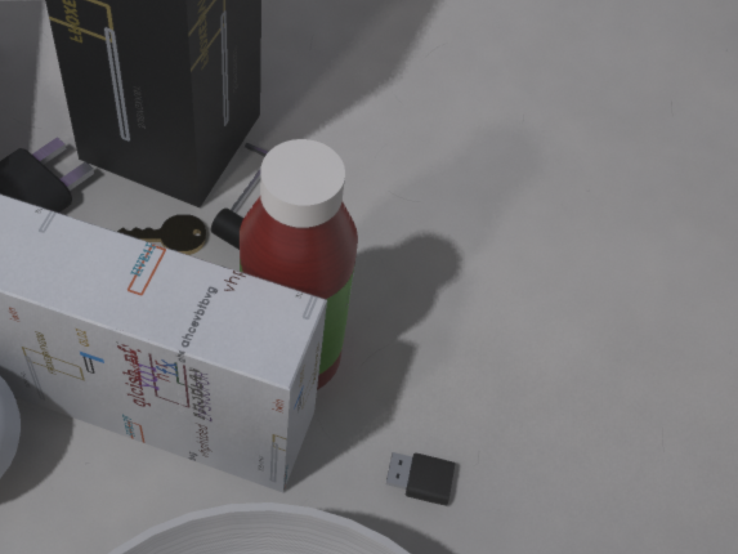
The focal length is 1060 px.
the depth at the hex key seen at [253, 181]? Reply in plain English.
Around 531mm.

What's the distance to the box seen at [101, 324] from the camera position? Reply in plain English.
It's about 374mm away.

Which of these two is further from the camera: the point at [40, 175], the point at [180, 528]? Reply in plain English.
I'd go with the point at [40, 175].

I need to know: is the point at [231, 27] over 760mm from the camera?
No.

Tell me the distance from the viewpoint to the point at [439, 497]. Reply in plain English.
I'd say 445mm.

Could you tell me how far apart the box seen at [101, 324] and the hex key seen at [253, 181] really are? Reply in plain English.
It comes to 175mm.

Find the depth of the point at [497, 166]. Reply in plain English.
The camera is 554mm from the point at [497, 166].

